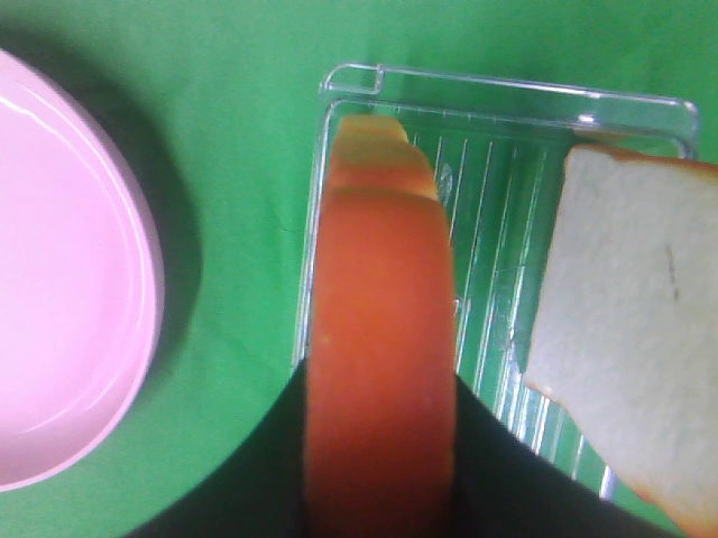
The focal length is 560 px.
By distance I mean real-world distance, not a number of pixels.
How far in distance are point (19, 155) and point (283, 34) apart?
0.129 m

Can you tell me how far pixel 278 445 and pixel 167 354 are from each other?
215 mm

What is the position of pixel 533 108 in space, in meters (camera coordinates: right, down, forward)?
(0.077, -0.062, 0.249)

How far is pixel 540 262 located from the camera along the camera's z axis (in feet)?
0.858

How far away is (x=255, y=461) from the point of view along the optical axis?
7.9cm

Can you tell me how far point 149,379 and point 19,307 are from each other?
0.069 meters

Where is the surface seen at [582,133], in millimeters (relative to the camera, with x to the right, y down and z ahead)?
(99, -51, 250)

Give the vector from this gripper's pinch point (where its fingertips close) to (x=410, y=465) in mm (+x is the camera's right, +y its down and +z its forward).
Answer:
(6, -4, -49)

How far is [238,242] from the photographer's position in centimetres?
26.6

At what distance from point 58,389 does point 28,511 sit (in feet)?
0.261

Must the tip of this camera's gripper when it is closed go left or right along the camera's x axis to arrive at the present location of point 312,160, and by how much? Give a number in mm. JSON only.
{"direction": "left", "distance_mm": 22}

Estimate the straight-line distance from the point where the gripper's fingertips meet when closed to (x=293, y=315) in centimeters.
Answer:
15.5

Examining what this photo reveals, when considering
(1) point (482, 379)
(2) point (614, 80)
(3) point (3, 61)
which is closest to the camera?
(3) point (3, 61)

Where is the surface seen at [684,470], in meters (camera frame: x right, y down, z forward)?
(0.091, 0.062, 0.158)

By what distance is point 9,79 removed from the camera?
23.9 centimetres

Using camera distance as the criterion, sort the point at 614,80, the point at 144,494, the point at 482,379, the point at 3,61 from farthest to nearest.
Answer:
the point at 144,494 → the point at 482,379 → the point at 614,80 → the point at 3,61

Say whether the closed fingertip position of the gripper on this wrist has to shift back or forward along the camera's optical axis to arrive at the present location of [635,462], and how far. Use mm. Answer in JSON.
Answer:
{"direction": "forward", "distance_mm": 61}

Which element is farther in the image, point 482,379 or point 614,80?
point 482,379

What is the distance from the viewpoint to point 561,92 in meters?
0.247

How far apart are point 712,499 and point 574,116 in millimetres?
160

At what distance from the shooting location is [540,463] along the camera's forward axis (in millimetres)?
77

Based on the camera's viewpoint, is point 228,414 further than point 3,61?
Yes

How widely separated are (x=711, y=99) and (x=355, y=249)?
0.776 ft

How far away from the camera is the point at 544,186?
0.255 metres

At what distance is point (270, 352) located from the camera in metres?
0.277

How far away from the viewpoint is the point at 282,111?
252 mm

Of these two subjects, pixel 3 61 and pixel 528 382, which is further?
pixel 528 382
